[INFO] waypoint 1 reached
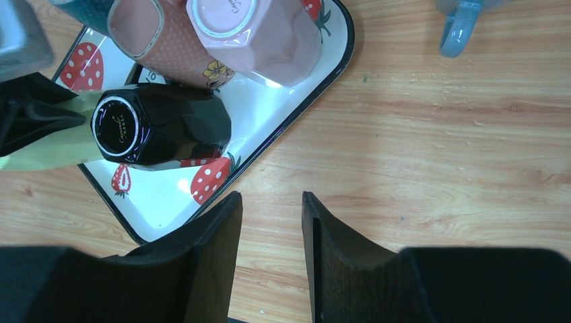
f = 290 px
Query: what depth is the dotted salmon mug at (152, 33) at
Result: 21.4 centimetres
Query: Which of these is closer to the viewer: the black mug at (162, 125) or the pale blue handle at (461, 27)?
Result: the pale blue handle
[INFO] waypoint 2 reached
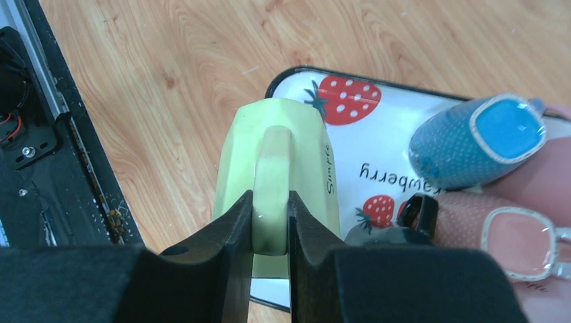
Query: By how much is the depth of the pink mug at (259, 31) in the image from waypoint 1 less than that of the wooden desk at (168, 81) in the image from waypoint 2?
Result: 18.7 centimetres
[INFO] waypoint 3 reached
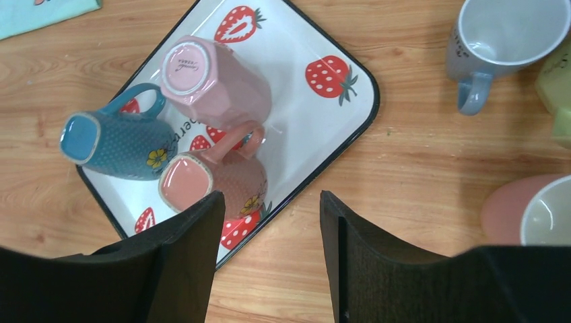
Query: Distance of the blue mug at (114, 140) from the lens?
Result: 28.8 centimetres
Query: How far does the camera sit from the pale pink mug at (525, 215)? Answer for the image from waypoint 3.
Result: 18.2 centimetres
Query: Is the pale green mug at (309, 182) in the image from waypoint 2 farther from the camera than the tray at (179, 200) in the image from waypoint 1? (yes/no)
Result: no
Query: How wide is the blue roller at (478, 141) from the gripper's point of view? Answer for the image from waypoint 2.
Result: 7.2 centimetres
